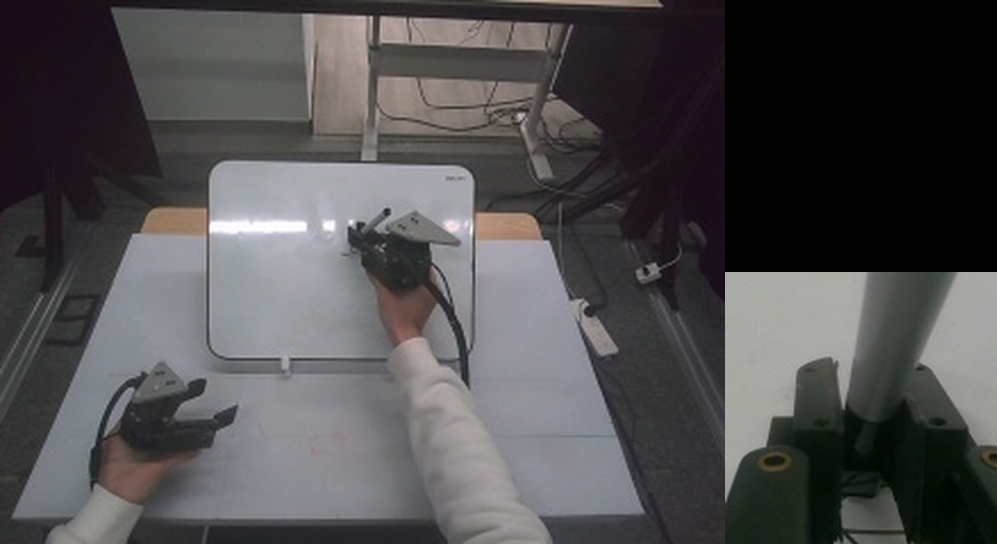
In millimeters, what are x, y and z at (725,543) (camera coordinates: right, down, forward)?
(-17, 17, 55)

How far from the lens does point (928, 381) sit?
0.10 meters

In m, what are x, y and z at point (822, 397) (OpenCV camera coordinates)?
(-0.008, -0.002, 0.091)

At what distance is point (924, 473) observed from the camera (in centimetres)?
8.0

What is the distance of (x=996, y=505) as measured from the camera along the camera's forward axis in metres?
0.07

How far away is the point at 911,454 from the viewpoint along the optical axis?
0.277 feet

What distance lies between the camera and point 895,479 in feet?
0.30

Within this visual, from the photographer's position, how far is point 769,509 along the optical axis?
62mm

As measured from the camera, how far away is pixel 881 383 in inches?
3.18

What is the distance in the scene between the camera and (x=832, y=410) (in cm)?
8.5

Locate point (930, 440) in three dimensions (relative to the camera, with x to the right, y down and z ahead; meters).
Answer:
(0.012, 0.006, 0.078)

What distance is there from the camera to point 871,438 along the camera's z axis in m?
0.10
